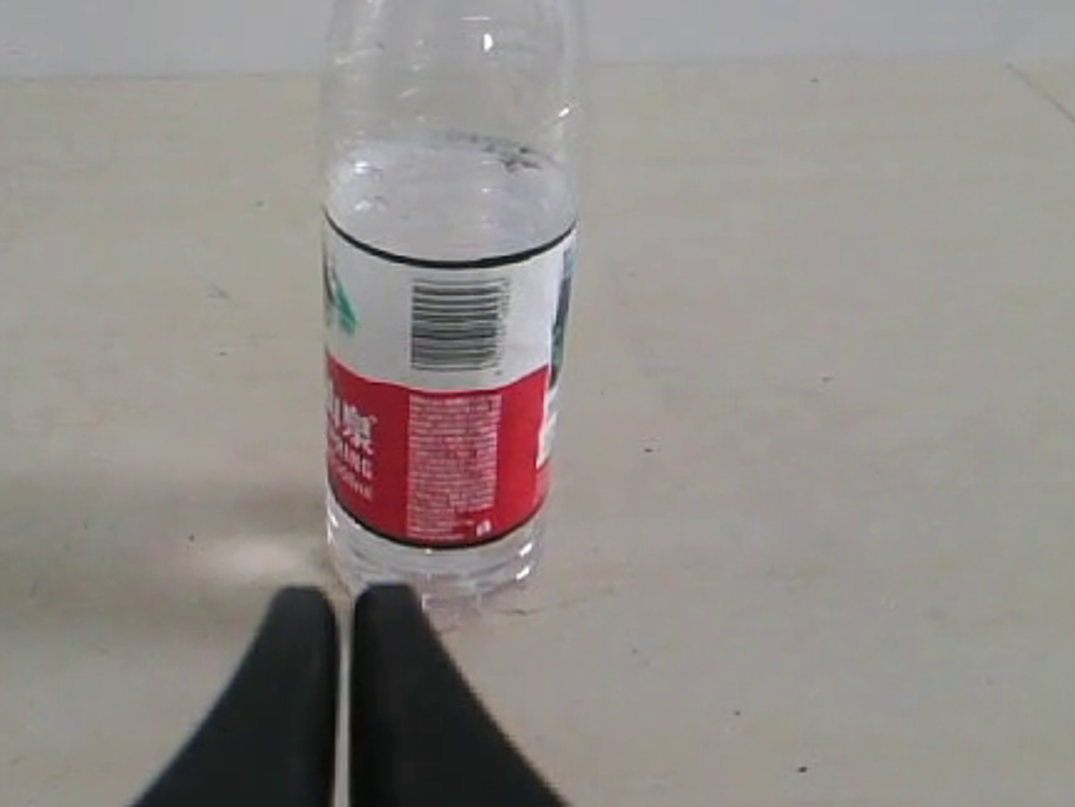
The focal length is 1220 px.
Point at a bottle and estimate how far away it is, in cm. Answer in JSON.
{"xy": [453, 73], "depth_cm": 27.7}
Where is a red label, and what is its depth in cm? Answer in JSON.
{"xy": [430, 468], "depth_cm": 32.9}
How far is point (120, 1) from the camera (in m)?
0.66
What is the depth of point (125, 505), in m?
0.39
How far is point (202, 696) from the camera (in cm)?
32.7
